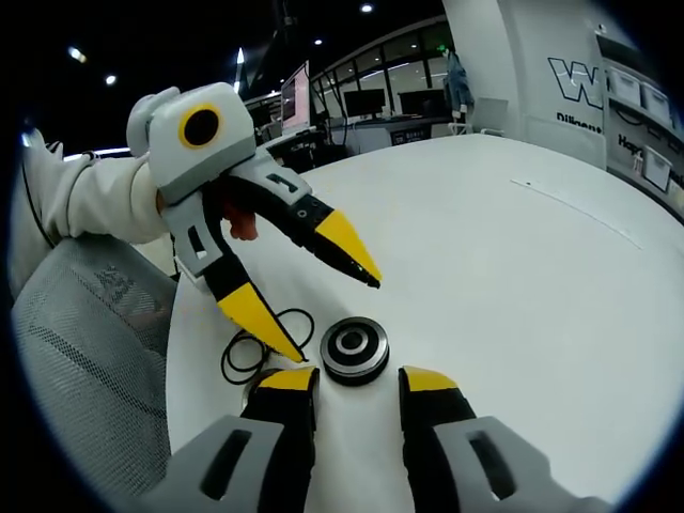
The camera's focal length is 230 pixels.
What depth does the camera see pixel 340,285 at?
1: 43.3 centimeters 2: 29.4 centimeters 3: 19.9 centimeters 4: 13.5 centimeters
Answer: 3
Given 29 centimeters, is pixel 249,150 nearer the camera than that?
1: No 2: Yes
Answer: 2
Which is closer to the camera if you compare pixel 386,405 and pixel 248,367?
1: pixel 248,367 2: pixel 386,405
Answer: 2
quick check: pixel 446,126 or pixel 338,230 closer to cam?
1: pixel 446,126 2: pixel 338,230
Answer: 2
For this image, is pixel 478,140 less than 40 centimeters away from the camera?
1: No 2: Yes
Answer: 1
